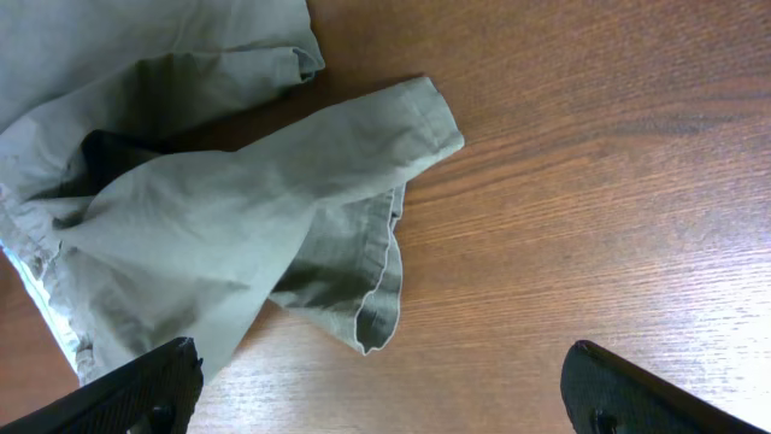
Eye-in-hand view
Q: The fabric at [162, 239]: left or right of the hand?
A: left
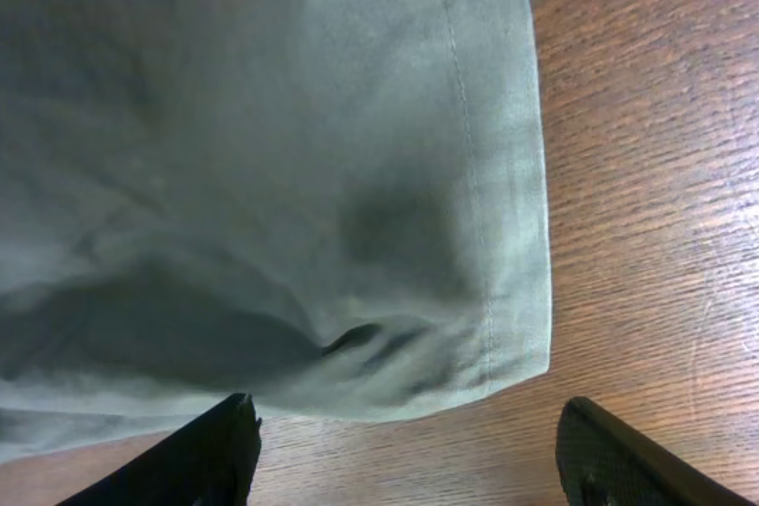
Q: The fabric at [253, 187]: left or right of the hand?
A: left
